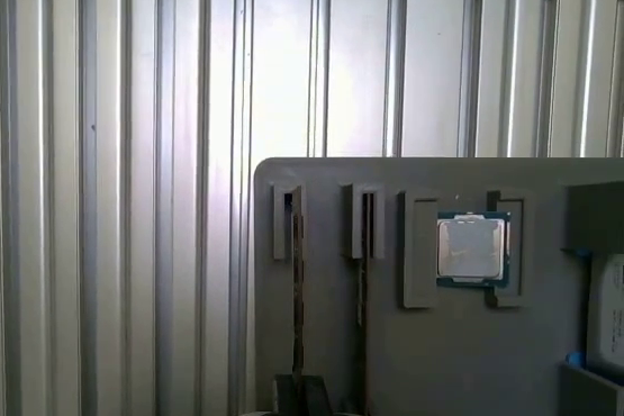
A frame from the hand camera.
Would you say the small square chip is wider than 7 cm?
no
